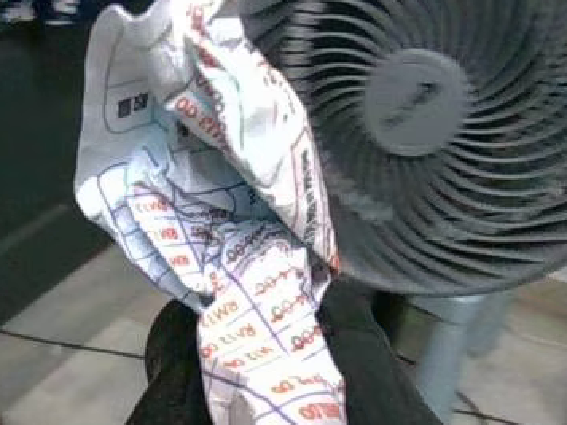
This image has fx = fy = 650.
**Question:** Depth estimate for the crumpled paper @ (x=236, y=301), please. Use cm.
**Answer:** It's 7.1 cm away.

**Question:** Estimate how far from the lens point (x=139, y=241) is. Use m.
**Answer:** It's about 0.084 m away.

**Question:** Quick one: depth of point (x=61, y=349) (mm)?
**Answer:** Approximately 1083 mm.

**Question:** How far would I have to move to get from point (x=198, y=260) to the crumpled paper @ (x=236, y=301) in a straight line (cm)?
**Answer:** It comes to 1.0 cm.

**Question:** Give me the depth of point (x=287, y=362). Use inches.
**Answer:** The camera is 2.5 in from point (x=287, y=362).

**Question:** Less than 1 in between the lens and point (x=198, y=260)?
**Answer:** No.

